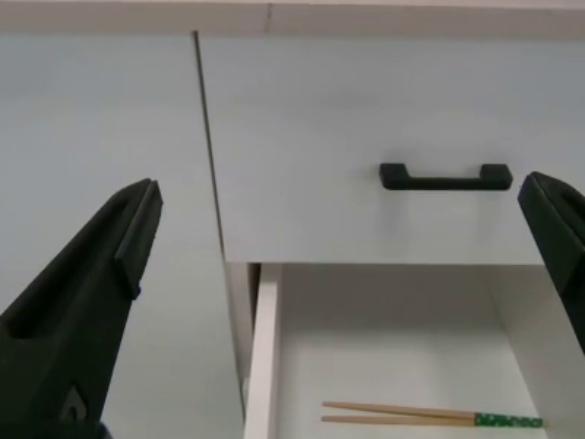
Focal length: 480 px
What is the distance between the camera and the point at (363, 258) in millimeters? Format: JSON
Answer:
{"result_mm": 436}
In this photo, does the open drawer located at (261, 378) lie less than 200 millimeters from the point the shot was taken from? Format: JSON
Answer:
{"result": false}
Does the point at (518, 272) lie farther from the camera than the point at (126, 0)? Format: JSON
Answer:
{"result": true}
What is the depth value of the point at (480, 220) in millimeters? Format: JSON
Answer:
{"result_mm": 411}
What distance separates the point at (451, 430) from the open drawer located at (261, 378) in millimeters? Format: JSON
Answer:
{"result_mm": 234}
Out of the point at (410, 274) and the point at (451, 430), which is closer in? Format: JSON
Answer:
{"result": "point at (451, 430)"}
